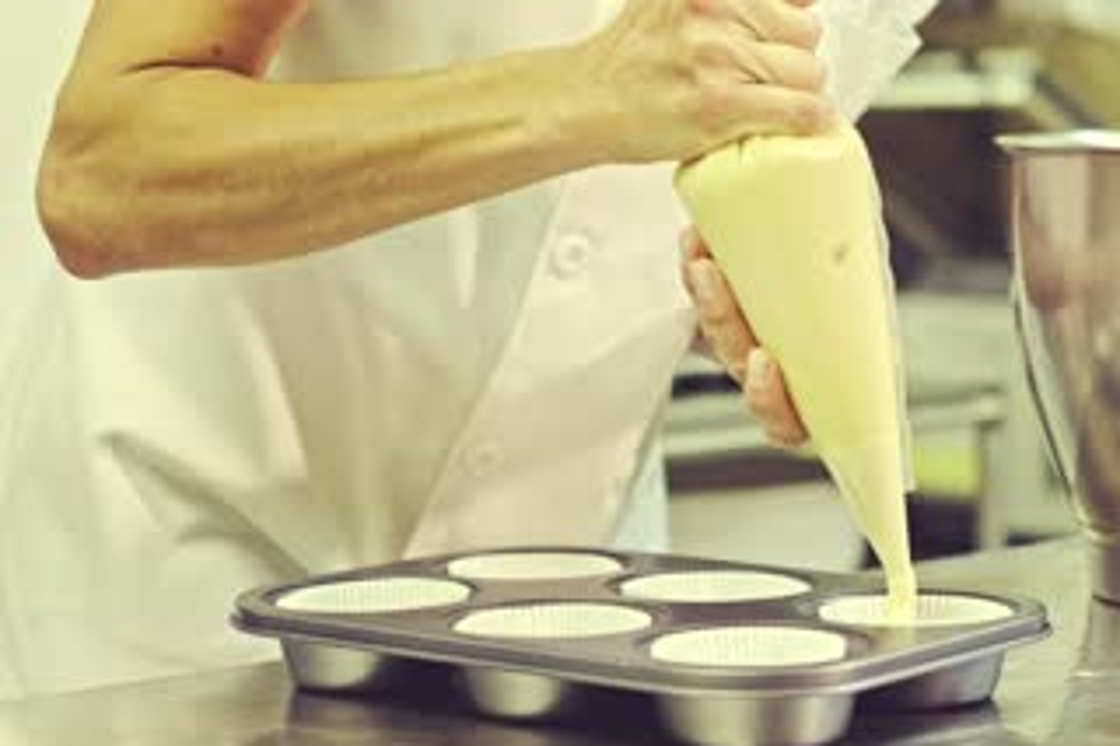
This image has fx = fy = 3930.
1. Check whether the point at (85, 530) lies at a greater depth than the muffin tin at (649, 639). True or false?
true
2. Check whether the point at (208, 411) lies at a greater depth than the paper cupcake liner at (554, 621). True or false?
true
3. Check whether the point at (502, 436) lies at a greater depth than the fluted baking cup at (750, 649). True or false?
true
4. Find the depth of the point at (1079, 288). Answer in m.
1.616 meters
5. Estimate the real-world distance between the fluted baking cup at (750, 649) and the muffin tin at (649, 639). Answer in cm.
3.7 centimeters
